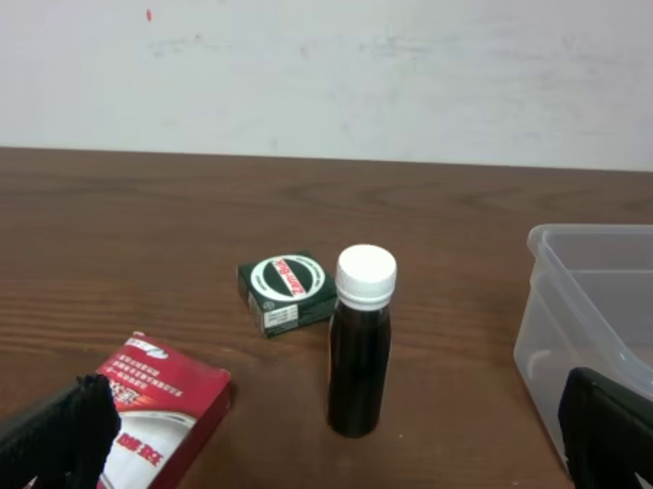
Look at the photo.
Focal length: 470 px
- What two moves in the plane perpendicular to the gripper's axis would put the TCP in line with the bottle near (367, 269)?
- The in-plane displacement from the gripper axis to the bottle near (367, 269) amounts to 0.020 metres to the right and 0.046 metres down.
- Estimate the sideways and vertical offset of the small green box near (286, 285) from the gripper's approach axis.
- You'd move 0.030 metres to the left and 0.120 metres down.
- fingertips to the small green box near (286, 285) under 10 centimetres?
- No.
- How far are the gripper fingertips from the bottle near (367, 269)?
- The gap is 0.136 metres.
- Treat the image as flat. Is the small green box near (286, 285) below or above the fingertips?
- In the image, the small green box near (286, 285) is above the fingertips.
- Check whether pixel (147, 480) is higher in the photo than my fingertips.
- No.
